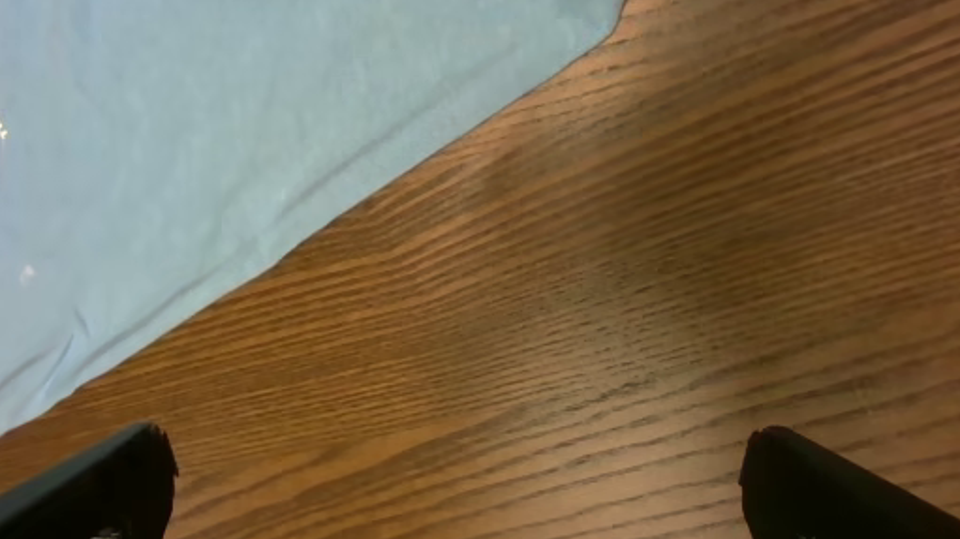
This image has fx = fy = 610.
How far are the fingers' ends from the T-shirt at 164,70?
A) 10.6cm
B) 19.6cm
C) 36.3cm
D) 67.3cm

B

